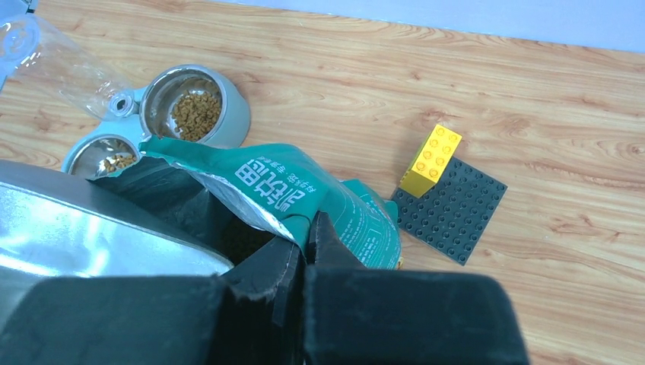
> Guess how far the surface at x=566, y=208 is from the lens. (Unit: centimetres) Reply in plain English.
About 44.6 centimetres from the camera.
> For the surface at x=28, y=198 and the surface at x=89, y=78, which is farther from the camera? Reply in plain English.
The surface at x=89, y=78 is more distant.
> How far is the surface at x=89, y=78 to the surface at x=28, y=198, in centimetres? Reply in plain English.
Roughly 35.6 centimetres.
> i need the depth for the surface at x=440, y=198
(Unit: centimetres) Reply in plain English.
45.6 centimetres, roughly.
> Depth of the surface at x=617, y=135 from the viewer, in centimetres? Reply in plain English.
About 45.9 centimetres.
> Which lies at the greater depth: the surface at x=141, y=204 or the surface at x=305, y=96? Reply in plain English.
the surface at x=305, y=96
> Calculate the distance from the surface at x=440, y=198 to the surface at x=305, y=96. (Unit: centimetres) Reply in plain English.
Roughly 25.6 centimetres.
